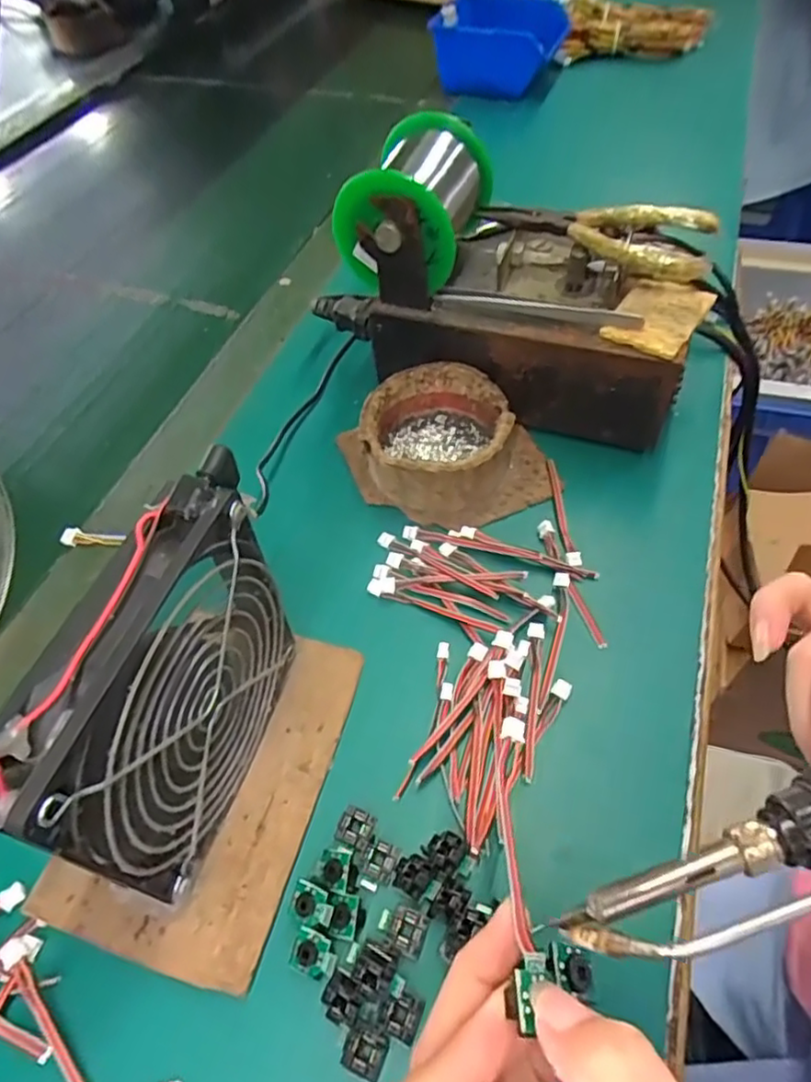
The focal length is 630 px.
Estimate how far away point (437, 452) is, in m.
0.35
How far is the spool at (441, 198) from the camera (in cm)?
35.7
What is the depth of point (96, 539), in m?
0.36
